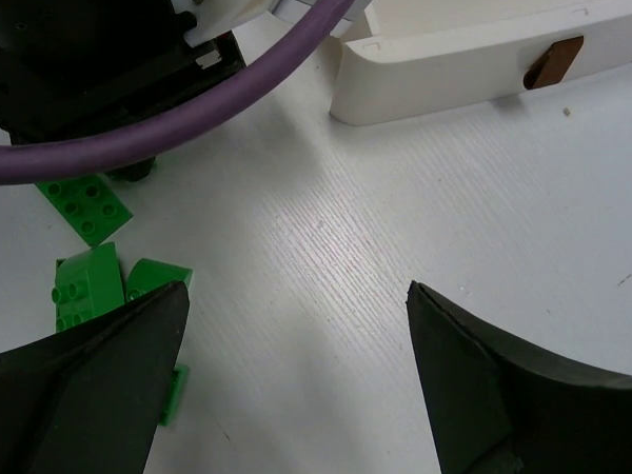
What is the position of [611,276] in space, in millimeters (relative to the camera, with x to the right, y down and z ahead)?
(205, 27, 284)

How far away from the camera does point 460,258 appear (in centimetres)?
27.7

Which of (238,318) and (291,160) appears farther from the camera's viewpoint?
(291,160)

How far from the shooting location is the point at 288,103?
28.7cm

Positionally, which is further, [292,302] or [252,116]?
[252,116]

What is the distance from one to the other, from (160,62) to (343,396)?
0.679 ft

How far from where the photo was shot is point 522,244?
11.13 inches

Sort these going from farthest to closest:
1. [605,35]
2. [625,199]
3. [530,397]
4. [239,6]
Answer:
[625,199]
[605,35]
[239,6]
[530,397]

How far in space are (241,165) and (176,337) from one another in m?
0.160

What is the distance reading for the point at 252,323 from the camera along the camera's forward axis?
25.8cm

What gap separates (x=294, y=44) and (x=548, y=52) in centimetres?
22.6

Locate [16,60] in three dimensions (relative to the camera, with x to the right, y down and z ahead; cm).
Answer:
(-11.5, -6.8, 15.8)

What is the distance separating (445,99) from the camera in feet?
0.928

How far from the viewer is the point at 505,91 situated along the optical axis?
0.295m

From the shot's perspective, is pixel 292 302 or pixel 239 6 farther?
pixel 292 302

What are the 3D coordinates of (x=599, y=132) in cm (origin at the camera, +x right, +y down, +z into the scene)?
(20.9, -7.7, 30.4)

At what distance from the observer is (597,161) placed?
299 millimetres

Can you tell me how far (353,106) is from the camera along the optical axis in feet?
0.880

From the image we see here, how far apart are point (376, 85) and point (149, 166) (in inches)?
5.64

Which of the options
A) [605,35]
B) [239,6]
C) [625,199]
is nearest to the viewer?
[239,6]

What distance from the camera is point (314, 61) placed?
0.965 feet

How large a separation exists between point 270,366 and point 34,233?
0.170 m

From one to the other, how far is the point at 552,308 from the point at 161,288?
256 millimetres
